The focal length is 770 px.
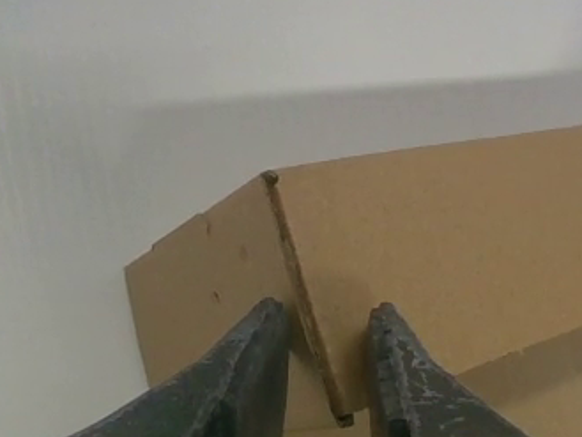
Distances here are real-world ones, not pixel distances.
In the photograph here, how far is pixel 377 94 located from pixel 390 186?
0.13 m

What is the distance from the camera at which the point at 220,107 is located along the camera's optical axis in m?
0.25

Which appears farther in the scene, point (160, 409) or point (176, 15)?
point (176, 15)

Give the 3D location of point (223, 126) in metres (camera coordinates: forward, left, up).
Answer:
(0.247, 0.021, 0.029)

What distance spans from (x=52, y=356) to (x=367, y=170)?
0.10 metres

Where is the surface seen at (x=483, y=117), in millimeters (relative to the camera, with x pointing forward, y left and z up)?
(306, -79, 41)

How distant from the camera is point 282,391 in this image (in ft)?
0.47

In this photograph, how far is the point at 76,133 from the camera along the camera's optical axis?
0.22 metres

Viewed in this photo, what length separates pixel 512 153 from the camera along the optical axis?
0.18 metres

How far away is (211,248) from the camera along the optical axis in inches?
6.89

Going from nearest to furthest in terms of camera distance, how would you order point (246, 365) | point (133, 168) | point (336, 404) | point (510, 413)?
point (246, 365) → point (336, 404) → point (133, 168) → point (510, 413)

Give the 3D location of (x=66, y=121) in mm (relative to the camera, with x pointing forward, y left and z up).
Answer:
(222, 63, 27)

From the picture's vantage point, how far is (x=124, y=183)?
22.8 cm

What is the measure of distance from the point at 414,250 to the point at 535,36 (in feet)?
0.69

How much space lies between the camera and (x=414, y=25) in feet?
0.97

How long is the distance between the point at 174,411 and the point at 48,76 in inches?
6.12

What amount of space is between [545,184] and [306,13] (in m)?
0.12

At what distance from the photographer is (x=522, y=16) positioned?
1.080 feet

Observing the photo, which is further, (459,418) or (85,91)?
(85,91)

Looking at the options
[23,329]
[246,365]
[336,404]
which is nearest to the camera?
[246,365]

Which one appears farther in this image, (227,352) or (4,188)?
(4,188)

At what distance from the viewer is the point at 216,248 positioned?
173mm

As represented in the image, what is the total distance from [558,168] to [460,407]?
11.5 cm
